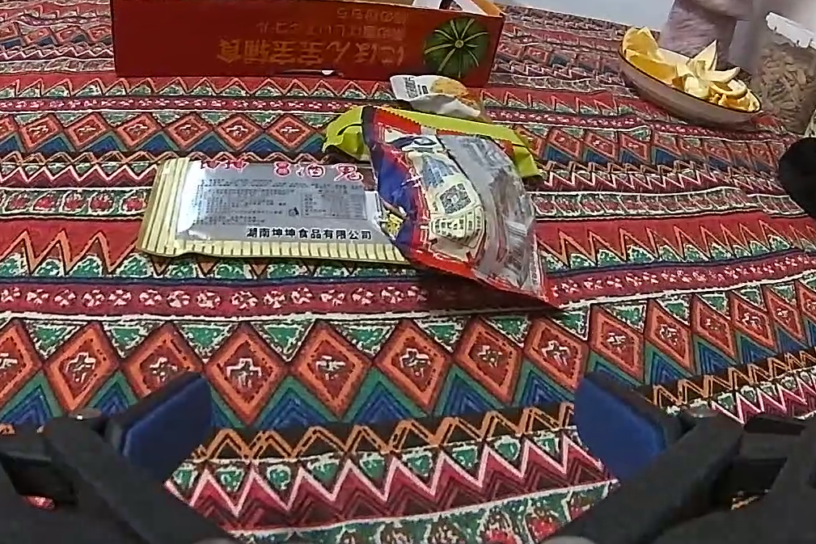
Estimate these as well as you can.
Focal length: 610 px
Suppose a laser rangefinder on the camera measures both. Which reflection returns later, the flat silver-and-gold packet at 263,210 or the small pale packet at 441,89? the small pale packet
Suppose the flat silver-and-gold packet at 263,210 was accidentally set down in the small pale packet at 441,89's spot. To return it, should it go left or right in this view? left
